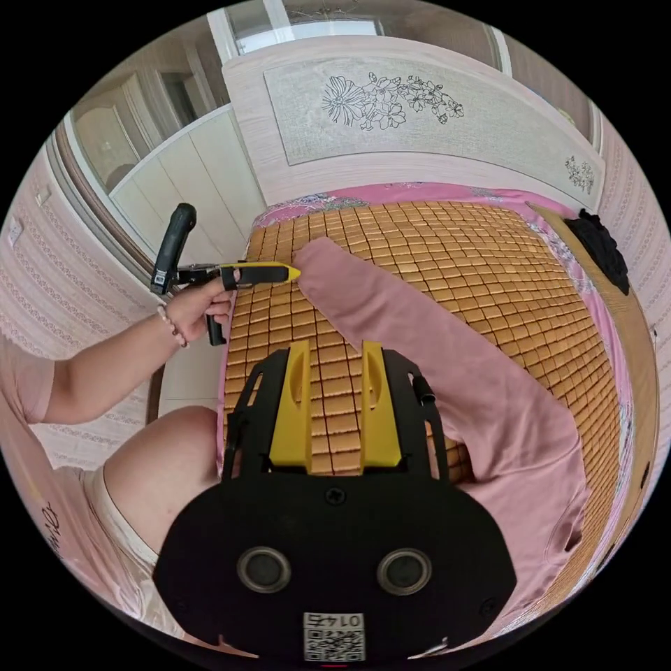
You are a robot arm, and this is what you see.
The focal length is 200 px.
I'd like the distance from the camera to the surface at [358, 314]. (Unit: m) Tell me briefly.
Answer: About 0.267 m from the camera.
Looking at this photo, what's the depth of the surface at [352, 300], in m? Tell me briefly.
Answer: The depth is 0.278 m.
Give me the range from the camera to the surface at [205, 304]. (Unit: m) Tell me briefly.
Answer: It's about 0.212 m away.
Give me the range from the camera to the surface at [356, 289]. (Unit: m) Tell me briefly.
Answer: About 0.287 m.
